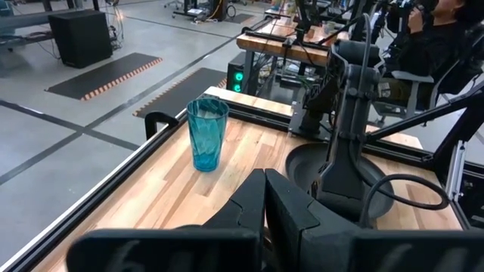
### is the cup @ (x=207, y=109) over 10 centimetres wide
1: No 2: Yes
1: No

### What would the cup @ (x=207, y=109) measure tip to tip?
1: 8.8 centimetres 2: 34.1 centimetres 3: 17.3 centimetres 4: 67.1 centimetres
3: 17.3 centimetres

